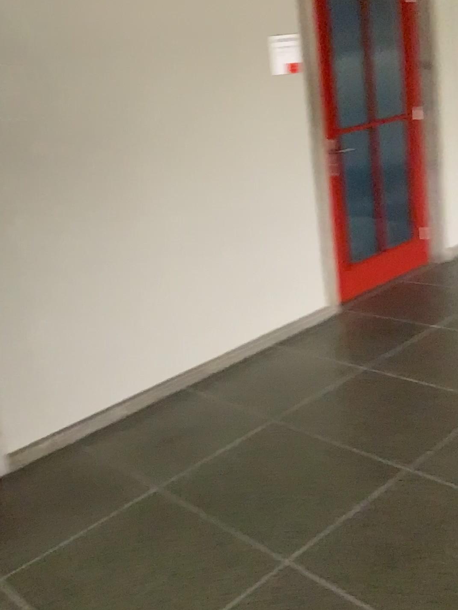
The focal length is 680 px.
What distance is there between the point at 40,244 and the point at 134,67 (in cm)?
96

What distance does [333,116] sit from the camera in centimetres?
424

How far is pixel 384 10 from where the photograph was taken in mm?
4704

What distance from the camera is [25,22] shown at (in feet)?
9.13

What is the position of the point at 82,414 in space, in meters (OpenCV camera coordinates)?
(-0.70, 0.52, 3.25)

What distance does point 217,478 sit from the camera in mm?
2712

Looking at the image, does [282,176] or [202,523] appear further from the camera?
[282,176]

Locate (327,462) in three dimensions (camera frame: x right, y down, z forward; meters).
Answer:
(0.38, 0.62, 2.72)

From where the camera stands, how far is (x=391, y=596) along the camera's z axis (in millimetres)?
2010

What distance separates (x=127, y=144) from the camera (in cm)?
323

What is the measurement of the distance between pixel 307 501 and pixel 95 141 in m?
1.81

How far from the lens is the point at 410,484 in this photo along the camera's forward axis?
2.51 metres

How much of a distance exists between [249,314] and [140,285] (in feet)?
2.66

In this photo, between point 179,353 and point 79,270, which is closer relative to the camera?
point 79,270

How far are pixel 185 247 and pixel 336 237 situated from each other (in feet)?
3.89

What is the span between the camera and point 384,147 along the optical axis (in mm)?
4746

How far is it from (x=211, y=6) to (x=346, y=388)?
80.6 inches

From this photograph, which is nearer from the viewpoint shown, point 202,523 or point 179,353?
point 202,523

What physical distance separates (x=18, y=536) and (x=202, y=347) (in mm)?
1521

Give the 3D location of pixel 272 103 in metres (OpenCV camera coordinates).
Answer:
(0.25, -1.15, 3.88)

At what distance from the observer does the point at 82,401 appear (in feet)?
10.7

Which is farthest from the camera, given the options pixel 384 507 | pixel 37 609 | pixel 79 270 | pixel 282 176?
pixel 282 176

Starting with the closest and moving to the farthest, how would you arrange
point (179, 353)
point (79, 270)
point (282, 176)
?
point (79, 270), point (179, 353), point (282, 176)
